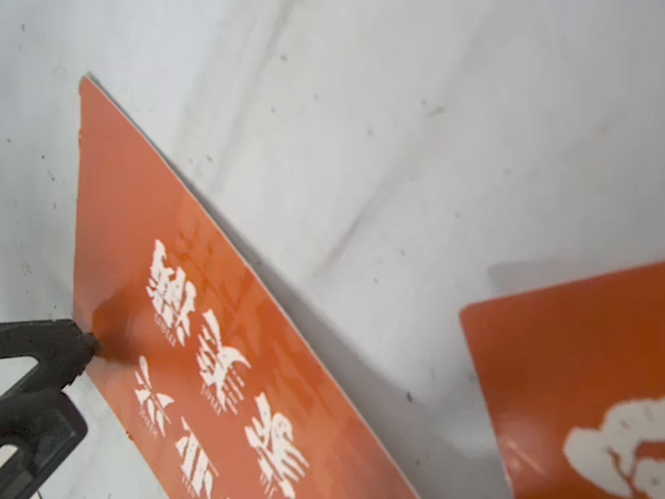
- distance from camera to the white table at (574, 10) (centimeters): 6.3
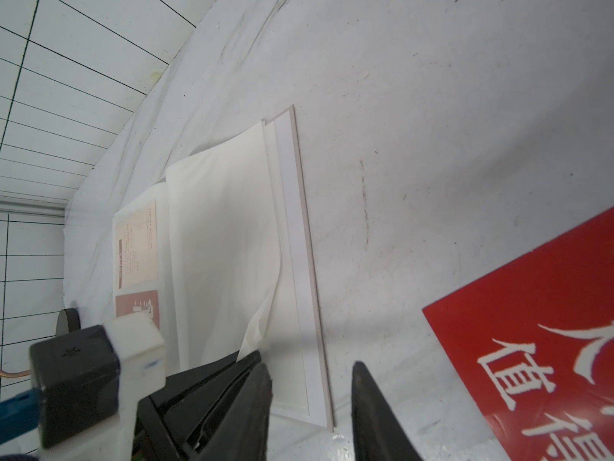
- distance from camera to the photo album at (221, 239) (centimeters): 27.6
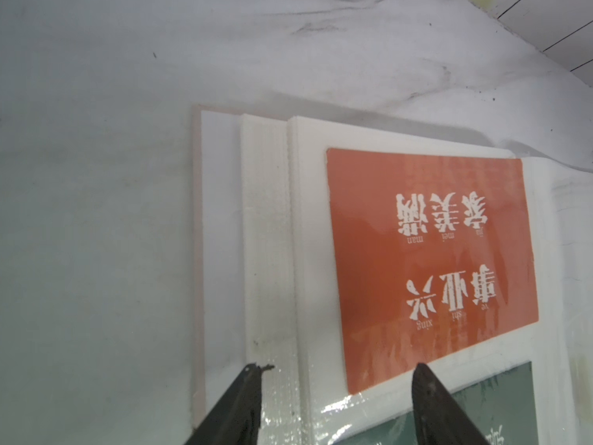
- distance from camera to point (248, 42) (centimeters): 12.8
